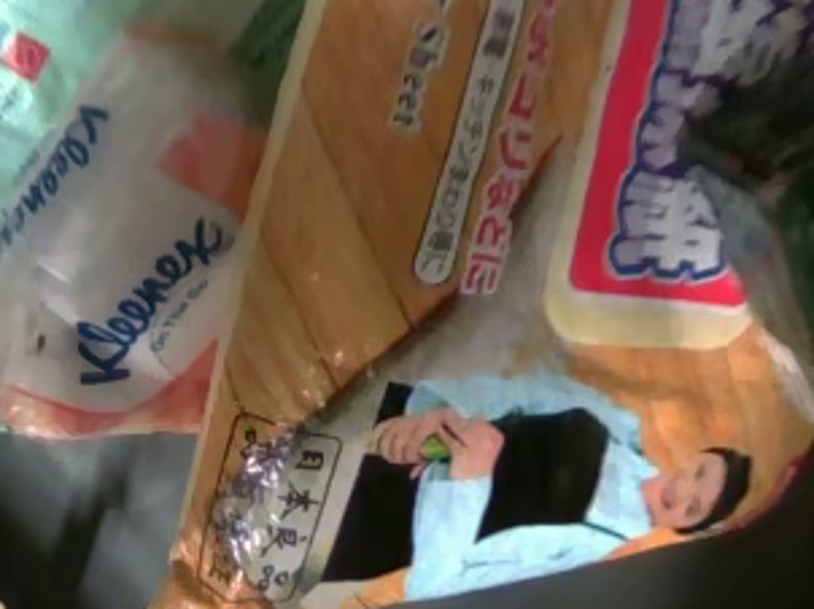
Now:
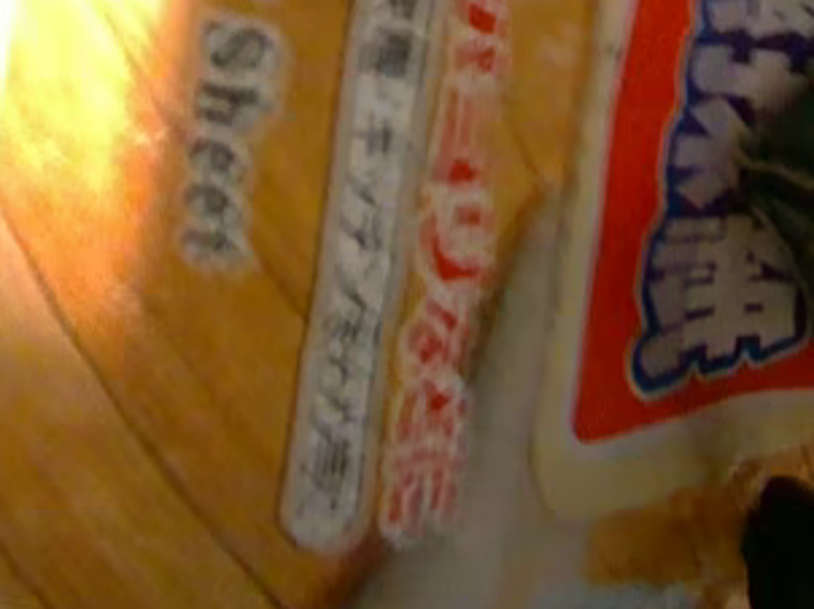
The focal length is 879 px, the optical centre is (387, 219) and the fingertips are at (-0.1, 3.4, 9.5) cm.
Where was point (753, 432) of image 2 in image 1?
[690, 326]
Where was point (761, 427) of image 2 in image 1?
[695, 324]
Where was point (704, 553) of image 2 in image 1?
[653, 400]
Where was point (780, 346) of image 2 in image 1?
[708, 272]
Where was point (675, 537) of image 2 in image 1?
[631, 378]
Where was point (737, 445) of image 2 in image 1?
[679, 333]
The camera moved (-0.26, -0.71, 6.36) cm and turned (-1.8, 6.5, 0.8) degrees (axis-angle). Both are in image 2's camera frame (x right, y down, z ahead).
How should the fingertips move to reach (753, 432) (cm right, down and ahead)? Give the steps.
In image 1: (690, 326)
Lens distortion: small
With the camera's turn undone = (690, 326) rotated by (1.8, -6.5, -0.8) degrees = (583, 292)
Parallax in x = 583 - 753 = -170 px
Pixels from centre = 583 - 387 = 196 px
Depth = (focal length * move right - pixels from centre * move ahead) / parallax = (879 * (-0.26) - 196 * 6.36) / (-170) = (-228.54 - 1246.56) / (-170) = -1475.1 / (-170) = 8.7 cm
Right of the camera = (x - centre x) * depth / focal length = (753 - 387) * 8.7 / 879 = 3.6 cm
Down from the camera = (y - centre y) * depth / focal length = (432 - 219) * 8.7 / 879 = 2.1 cm
Offset = (right, down, depth) - fingertips = (3.6, 2.1, 8.7) - (-0.1, 3.4, 9.5) = (3.7, -1.3, -0.8) cm
Would closing now pinch that exact spot? maybe
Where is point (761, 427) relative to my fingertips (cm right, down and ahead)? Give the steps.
In image 1: (695, 324)
Lens distortion: small
With the camera's turn undone = (695, 324) rotated by (1.8, -6.5, -0.8) degrees = (587, 290)
Parallax in x = 587 - 761 = -174 px
Pixels from centre = 587 - 387 = 200 px
Depth = (focal length * move right - pixels from centre * move ahead) / parallax = (879 * (-0.26) - 200 * 6.36) / (-174) = (-228.54 - 1272) / (-174) = -1500.54 / (-174) = 8.6 cm
Right of the camera = (x - centre x) * depth / focal length = (761 - 387) * 8.6 / 879 = 3.7 cm
Down from the camera = (y - centre y) * depth / focal length = (427 - 219) * 8.6 / 879 = 2.0 cm
Offset = (right, down, depth) - fingertips = (3.7, 2.0, 8.6) - (-0.1, 3.4, 9.5) = (3.8, -1.4, -0.9) cm
Would closing now pinch that exact spot? maybe
